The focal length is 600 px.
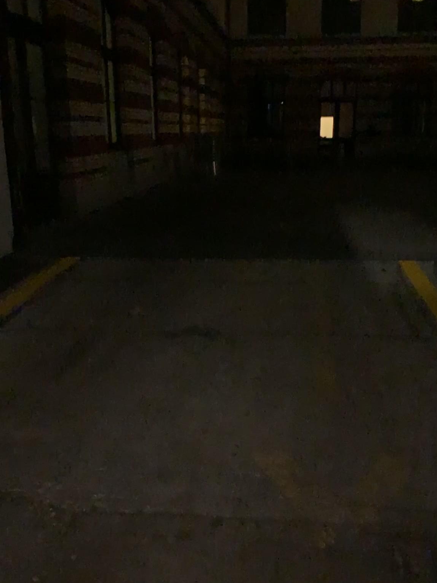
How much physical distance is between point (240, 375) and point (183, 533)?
50.0 inches

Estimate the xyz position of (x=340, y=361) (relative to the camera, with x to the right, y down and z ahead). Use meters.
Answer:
(0.71, 0.41, 3.54)

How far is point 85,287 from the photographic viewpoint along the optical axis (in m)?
4.89

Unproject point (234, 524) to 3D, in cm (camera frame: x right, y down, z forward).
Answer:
(6, 86, 226)

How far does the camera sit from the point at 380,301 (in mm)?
4457

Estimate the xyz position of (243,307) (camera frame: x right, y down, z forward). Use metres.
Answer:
(0.18, 0.12, 4.41)

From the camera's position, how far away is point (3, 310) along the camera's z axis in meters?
4.42

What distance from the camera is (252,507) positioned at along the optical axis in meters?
2.34

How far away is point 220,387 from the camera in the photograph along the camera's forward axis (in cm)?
328

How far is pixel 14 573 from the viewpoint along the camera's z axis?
6.79 feet

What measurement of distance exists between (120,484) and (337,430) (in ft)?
3.35

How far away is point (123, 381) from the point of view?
11.0 ft

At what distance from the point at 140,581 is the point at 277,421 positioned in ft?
3.64

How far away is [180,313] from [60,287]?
1170 mm

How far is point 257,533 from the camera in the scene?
7.24ft

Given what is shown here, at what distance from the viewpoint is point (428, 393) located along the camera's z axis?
3.14 m

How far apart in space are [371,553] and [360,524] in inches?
5.6
